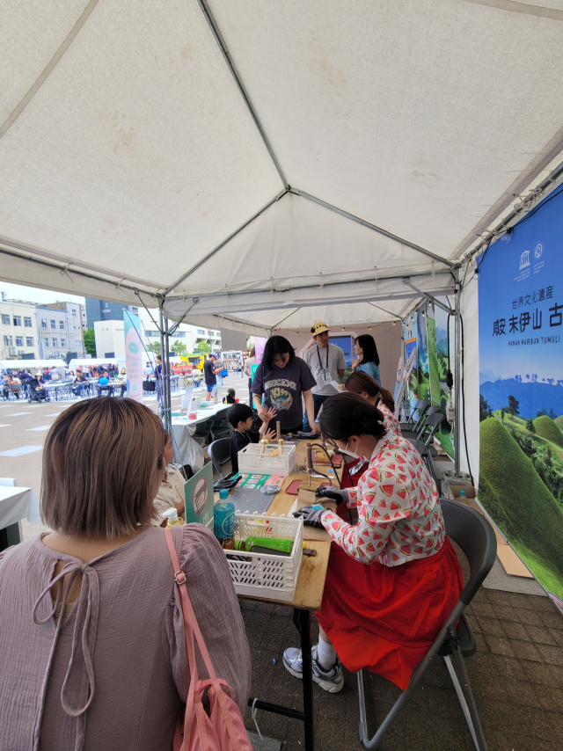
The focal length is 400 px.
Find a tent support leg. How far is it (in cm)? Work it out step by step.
Pixel: (457, 381)
Edges: (457, 272), (457, 476)
Apparent size = 476 − 272 = 204 px
Actual size ≈ 208.0 cm
Depth = focal length × actual size / apparent size = 400 × 208.0 / 204 = 407.8 cm
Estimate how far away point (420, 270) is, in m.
3.983
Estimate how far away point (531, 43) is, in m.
1.689
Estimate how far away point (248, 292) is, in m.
4.464
